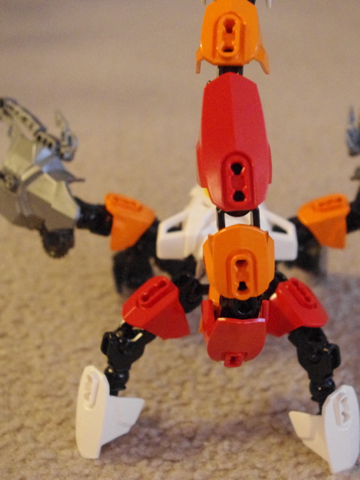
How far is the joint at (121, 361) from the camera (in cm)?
27.2
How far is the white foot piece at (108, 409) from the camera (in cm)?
28.2
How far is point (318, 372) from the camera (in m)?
0.260
